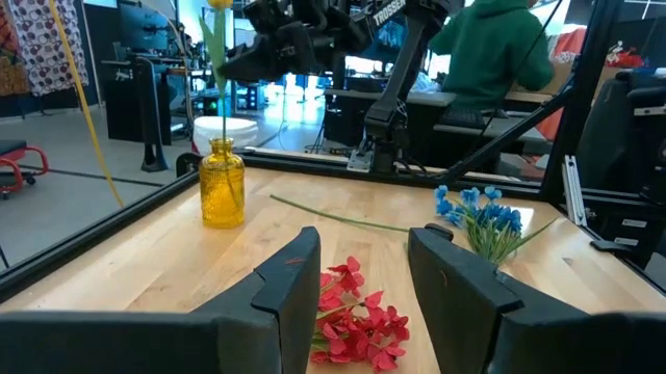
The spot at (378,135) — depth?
That's 28.9 inches.
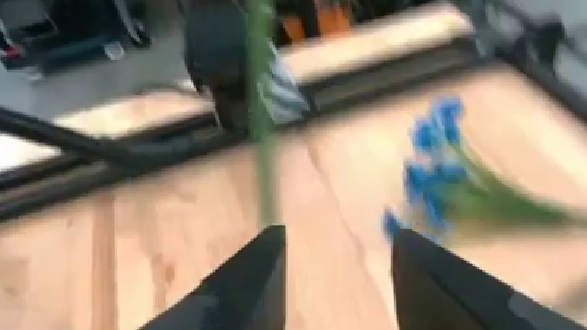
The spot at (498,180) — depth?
That's 18.3 inches.
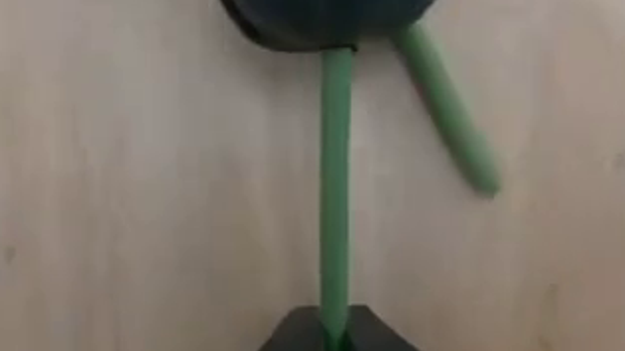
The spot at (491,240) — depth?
That's 4.1 inches.
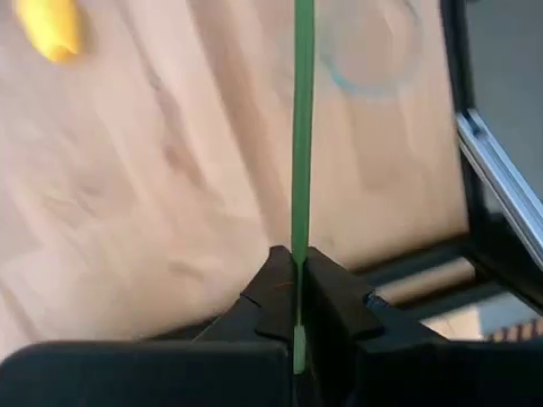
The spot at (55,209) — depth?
That's 12.0 inches.
